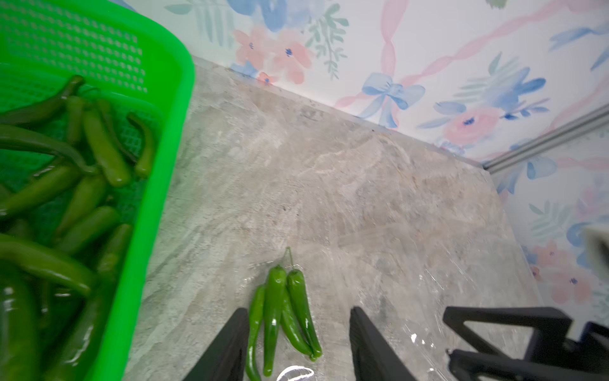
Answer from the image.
**My hand camera: how far up or down to the bright green basket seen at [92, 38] from my aim?
[A] 12.6 cm down [B] 12.6 cm up**
[B]

**For the bright green basket, what's the left/right correction for the gripper?
[A] 23.4 cm to the right [B] 23.4 cm to the left**
[B]

**The bright green basket — how far ahead of the fingertips along the approach axis?
[A] 10.3 cm [B] 22.6 cm**
[B]

